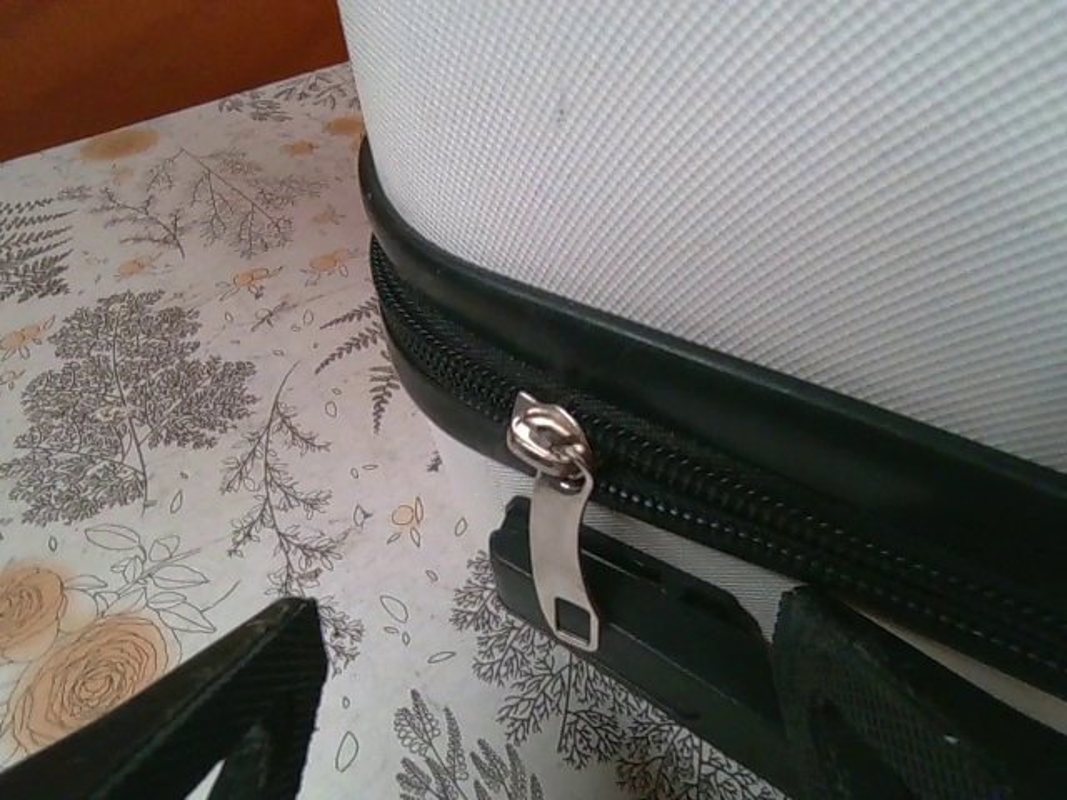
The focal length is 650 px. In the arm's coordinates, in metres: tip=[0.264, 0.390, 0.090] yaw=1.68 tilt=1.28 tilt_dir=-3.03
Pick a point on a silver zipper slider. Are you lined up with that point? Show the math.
Silver zipper slider: pixel (546, 437)
Spot straight below the gripper: (553, 792)
Error right in the picture ≈ 0.001 m
Error up in the picture ≈ 0.015 m
Picture right, in the arm's axes = (cos(yaw), sin(yaw)) = (cos(1.68), sin(1.68)) = (-0.109, 0.994)
Picture up, in the arm's axes = (-sin(yaw), cos(yaw)) = (-0.994, -0.109)
Move = error right × picture right + error up × picture up = 0.001 × (-0.109, 0.994) + 0.015 × (-0.994, -0.109) = (-0.015, -0.001) m
Goal = tip + move = (0.264, 0.390) + (-0.015, -0.001) = (0.249, 0.389) m
Distance to move = √((-0.015)² + (-0.001)²) = 0.015 m
Lined up (within 0.02 m)? 0.015 < 0.02, so yes
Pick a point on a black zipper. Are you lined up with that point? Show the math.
Black zipper: pixel (661, 479)
Spot straight below the gripper: (553, 792)
Error right in the picture ≈ 0.016 m
Error up in the picture ≈ 0.009 m
Picture right, in the arm's axes = (cos(yaw), sin(yaw)) = (cos(1.68), sin(1.68)) = (-0.109, 0.994)
Picture up, in the arm's axes = (-sin(yaw), cos(yaw)) = (-0.994, -0.109)
Move = error right × picture right + error up × picture up = 0.016 × (-0.109, 0.994) + 0.009 × (-0.994, -0.109) = (-0.011, 0.015) m
Goal = tip + move = (0.264, 0.390) + (-0.011, 0.015) = (0.253, 0.405) m
Distance to move = √((-0.011)² + 0.015²) = 0.019 m
Lined up (within 0.02 m)? 0.019 < 0.02, so yes
